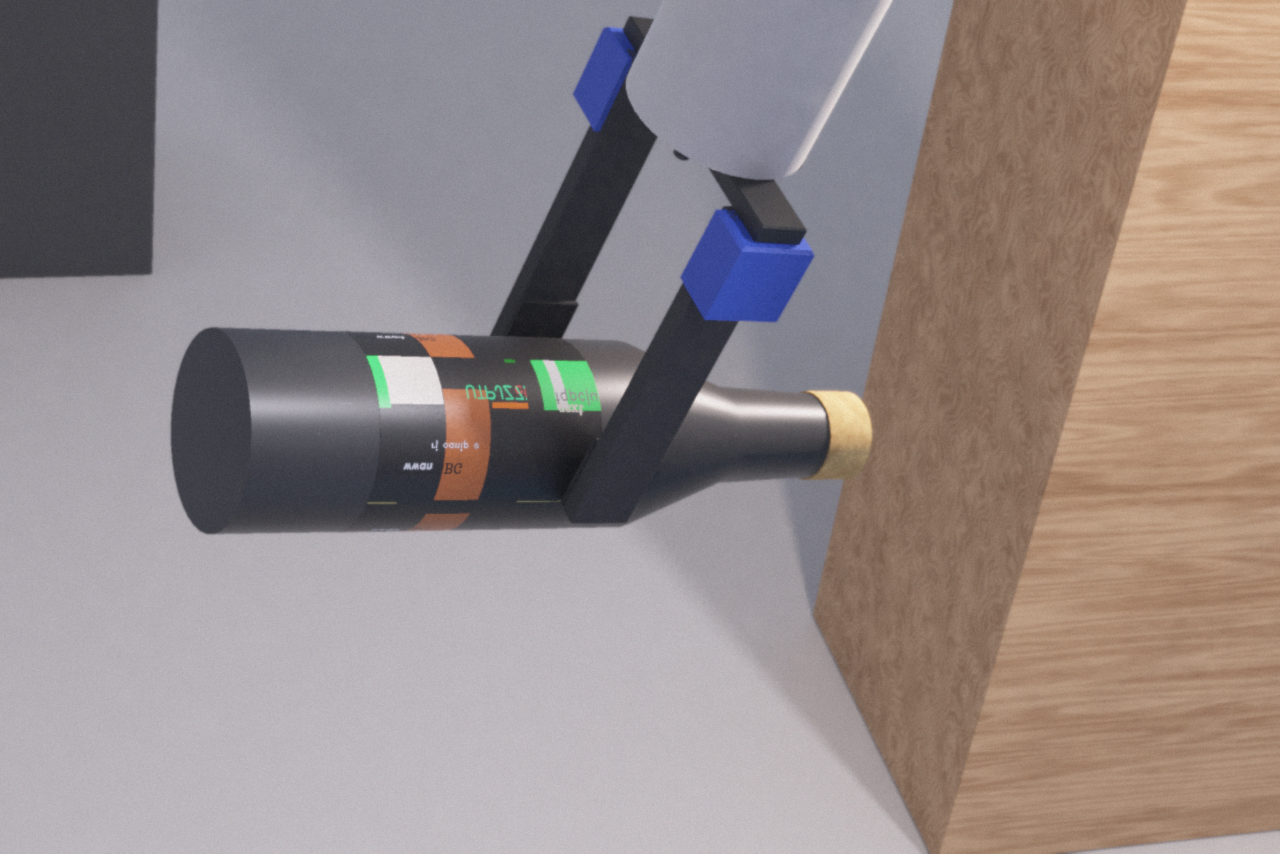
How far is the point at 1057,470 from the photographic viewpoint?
1.664 metres

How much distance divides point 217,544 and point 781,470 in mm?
1376

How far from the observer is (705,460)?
757 millimetres

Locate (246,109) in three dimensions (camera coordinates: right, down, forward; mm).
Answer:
(-454, -366, 2747)

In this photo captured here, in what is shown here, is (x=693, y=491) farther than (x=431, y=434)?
Yes

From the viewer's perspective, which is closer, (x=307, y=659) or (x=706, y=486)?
(x=706, y=486)

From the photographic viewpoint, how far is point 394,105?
2.804 meters

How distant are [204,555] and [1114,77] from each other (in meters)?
0.934

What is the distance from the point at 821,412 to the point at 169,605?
1320 millimetres

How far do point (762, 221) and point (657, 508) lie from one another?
14.0 cm

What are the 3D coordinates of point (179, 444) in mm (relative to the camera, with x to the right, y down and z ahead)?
(-137, 5, 707)

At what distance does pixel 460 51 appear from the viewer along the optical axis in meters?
2.941

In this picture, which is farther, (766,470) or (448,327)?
(448,327)

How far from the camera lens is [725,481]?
0.781 metres

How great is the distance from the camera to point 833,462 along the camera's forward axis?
796mm

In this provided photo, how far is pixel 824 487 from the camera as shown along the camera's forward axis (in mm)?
2290

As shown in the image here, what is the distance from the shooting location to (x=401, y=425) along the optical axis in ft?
2.258
